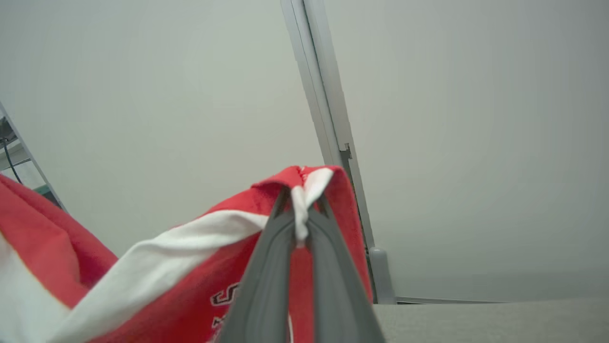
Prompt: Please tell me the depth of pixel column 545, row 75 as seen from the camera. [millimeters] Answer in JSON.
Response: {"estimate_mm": 335}

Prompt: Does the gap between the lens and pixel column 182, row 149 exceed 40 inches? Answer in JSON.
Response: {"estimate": false}

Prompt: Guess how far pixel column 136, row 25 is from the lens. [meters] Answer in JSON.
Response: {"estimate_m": 0.48}

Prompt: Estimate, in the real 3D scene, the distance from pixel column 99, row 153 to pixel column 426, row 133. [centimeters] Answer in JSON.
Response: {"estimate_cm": 84}

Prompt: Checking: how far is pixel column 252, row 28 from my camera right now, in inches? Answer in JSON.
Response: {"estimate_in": 17}

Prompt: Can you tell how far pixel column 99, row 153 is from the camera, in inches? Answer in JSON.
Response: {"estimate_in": 26}

